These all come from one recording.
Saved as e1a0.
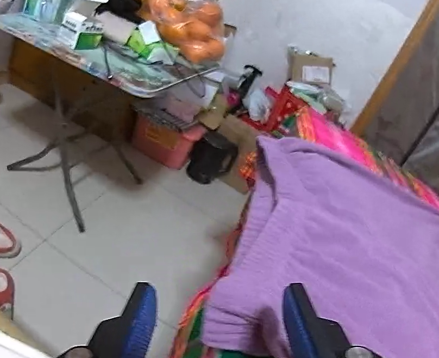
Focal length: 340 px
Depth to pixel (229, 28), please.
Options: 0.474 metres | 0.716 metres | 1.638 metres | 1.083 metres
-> 1.638 metres
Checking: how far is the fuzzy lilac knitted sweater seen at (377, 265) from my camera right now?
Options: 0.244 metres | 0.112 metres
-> 0.244 metres
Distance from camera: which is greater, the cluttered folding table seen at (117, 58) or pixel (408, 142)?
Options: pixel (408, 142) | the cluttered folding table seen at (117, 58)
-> pixel (408, 142)
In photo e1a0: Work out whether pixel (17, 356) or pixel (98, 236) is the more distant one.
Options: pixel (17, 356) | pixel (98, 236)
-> pixel (98, 236)
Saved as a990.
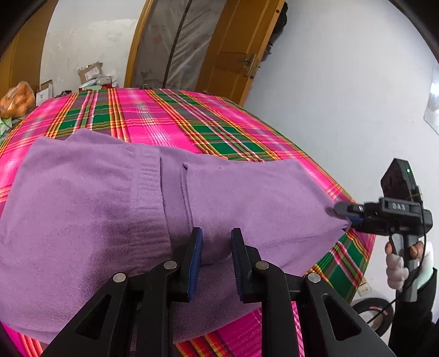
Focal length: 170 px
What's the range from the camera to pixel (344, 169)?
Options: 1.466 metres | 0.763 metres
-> 0.763 metres
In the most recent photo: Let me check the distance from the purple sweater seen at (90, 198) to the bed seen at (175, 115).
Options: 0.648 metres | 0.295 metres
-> 0.295 metres
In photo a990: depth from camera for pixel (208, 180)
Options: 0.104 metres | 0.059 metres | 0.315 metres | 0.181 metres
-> 0.181 metres
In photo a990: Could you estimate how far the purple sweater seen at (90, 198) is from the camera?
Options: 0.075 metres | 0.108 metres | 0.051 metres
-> 0.108 metres
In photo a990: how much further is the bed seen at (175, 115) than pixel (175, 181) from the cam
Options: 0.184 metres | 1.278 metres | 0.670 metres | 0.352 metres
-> 0.184 metres
